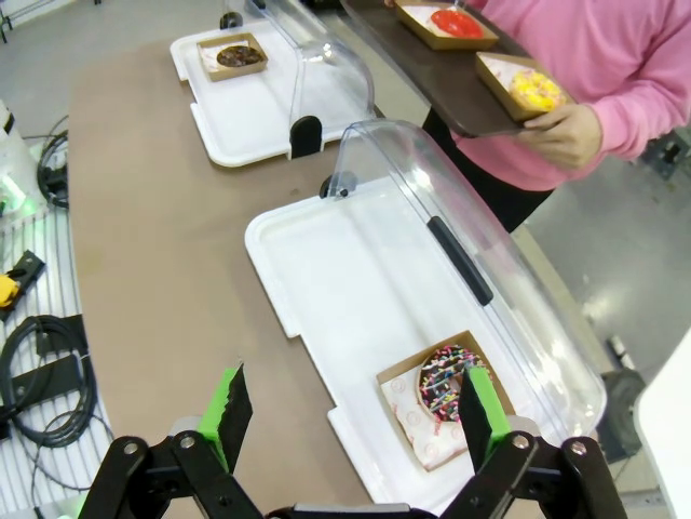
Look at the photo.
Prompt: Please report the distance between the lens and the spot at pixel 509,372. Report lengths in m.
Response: Approximately 0.490 meters.

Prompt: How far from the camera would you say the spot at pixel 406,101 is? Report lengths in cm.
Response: The camera is 219.5 centimeters from the spot at pixel 406,101.

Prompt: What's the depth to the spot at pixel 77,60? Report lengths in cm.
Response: Roughly 198.1 centimeters from the viewpoint.

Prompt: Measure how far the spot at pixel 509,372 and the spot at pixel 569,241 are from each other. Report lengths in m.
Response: Looks like 1.776 meters.

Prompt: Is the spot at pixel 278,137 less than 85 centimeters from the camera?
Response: yes

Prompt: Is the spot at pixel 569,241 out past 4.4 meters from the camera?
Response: no

